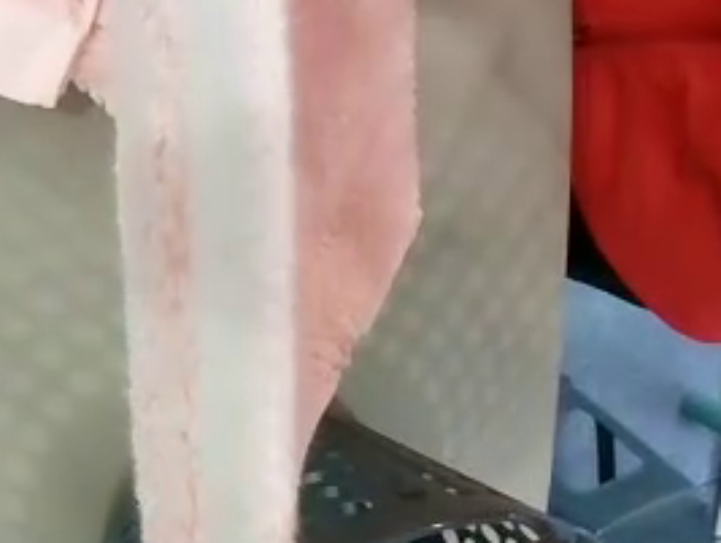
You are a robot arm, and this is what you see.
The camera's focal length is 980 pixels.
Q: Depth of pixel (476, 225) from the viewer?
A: 56.1 centimetres
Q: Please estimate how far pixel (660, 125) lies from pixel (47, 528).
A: 40.1 centimetres
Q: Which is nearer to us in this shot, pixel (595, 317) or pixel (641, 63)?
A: pixel (641, 63)
